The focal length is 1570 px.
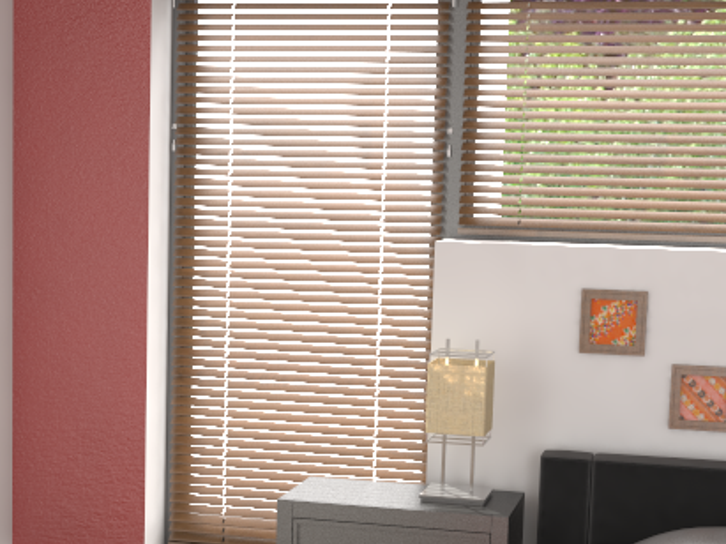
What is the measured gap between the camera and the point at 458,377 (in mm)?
4700

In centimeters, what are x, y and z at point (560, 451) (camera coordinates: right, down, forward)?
(61, 55, 483)

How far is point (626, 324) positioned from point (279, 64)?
59.3 inches

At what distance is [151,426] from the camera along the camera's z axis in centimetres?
540

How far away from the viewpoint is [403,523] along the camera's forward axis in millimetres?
4607

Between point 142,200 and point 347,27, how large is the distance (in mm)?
899

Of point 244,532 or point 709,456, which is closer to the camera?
point 709,456

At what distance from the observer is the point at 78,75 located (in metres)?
5.34

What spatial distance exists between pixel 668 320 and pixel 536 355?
1.38 feet

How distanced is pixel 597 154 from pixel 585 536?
1.27 metres

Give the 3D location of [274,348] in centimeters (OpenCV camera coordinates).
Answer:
(-31, 27, 541)

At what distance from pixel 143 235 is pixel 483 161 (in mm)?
1169

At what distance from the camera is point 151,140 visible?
5.30 metres

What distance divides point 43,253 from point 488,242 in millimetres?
1558

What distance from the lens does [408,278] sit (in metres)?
5.32

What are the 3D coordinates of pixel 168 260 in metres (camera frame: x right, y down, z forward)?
(-0.69, -0.04, 5.52)

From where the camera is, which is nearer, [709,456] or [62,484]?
[709,456]

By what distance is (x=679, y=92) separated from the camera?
5.10 meters

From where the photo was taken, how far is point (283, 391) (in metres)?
5.41

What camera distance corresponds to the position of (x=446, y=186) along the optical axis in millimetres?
5294
